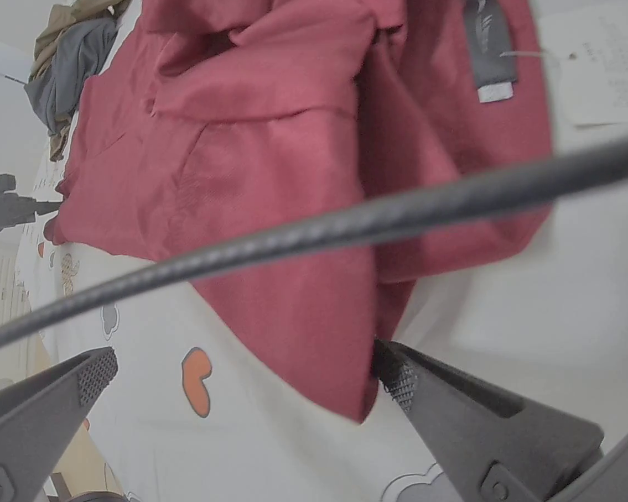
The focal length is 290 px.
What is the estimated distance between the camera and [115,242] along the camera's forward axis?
0.199 m

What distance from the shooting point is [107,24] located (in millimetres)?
415

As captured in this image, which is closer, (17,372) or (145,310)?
(145,310)

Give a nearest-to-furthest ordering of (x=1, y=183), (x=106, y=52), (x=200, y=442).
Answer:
1. (x=200, y=442)
2. (x=1, y=183)
3. (x=106, y=52)

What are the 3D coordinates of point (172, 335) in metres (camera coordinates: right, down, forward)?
(-0.089, 0.057, 0.169)

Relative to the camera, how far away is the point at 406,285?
104 mm

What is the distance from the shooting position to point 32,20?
0.817 m

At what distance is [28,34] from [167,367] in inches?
93.34

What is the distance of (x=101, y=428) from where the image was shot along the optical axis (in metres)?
0.217

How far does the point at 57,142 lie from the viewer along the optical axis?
0.514m

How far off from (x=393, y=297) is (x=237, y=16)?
146 mm

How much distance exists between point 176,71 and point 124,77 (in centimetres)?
26.8

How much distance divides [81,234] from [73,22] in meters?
0.600

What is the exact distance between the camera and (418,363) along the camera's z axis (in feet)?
0.269

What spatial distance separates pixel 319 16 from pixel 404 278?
0.107m

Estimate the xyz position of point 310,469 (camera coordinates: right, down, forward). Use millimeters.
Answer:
(3, 95, 112)

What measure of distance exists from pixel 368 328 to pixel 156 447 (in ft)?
0.630

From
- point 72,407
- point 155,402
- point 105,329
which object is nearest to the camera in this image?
point 72,407

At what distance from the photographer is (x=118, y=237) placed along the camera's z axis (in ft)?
0.647

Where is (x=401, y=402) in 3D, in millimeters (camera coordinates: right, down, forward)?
(28, 47, 86)

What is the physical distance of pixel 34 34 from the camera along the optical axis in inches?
37.06

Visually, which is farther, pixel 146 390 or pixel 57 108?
pixel 57 108

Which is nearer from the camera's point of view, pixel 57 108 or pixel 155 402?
pixel 155 402
